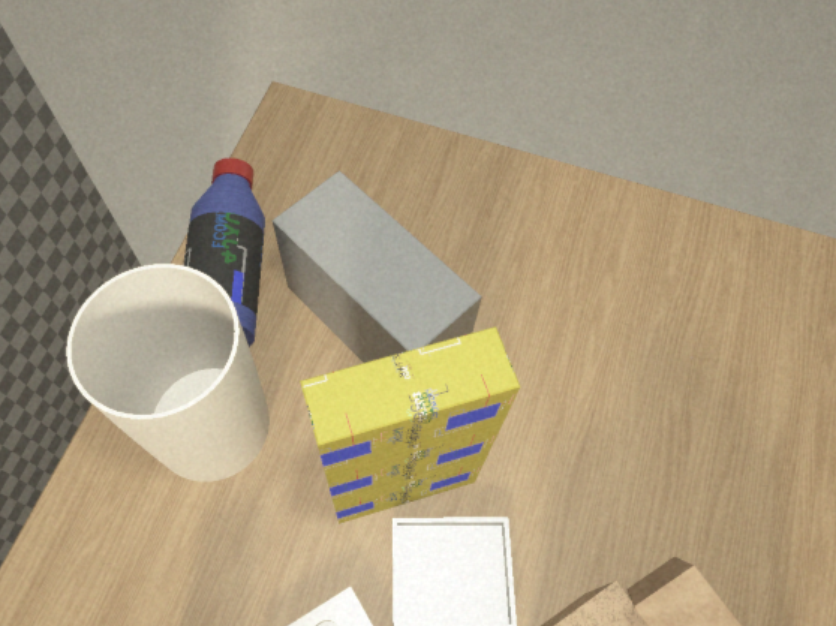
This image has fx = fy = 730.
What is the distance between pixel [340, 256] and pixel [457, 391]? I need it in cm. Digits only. 15.7
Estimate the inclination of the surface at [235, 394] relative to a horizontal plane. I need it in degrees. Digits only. 89
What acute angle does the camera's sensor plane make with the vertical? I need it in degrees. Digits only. 63
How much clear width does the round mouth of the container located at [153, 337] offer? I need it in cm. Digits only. 8.1
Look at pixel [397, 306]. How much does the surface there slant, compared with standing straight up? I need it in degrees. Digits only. 90
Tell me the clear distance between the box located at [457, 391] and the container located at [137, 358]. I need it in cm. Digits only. 4.4
